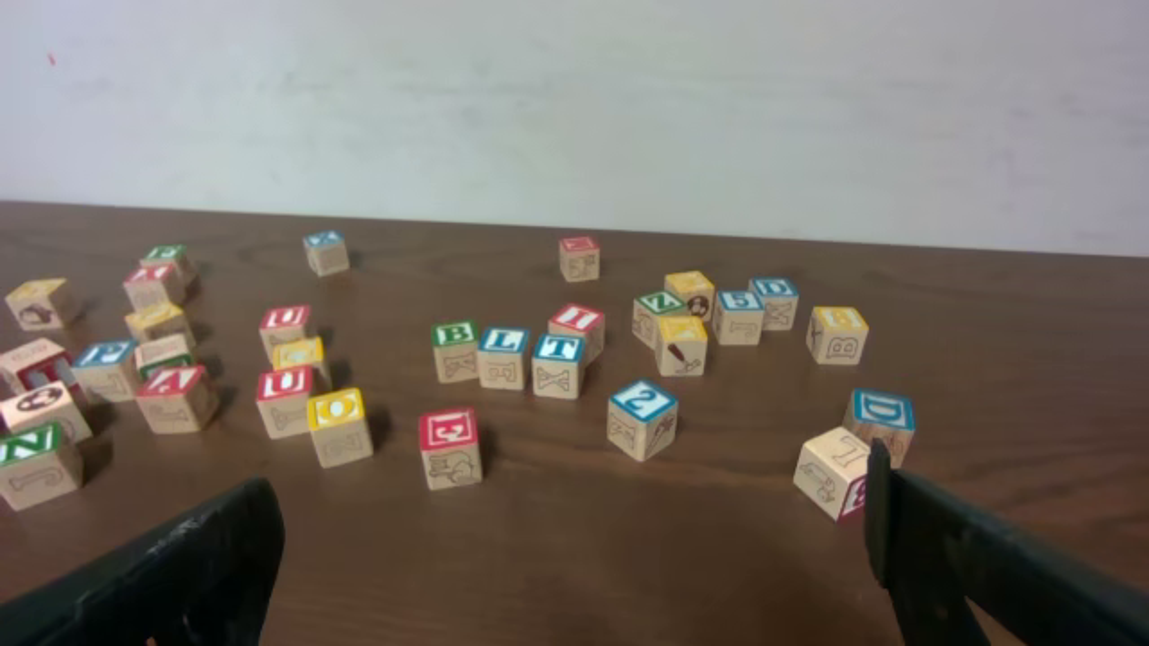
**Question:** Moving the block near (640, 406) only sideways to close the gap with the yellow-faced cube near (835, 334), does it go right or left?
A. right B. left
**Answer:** A

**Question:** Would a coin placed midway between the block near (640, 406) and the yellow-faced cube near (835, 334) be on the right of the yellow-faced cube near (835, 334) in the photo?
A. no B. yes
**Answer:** A

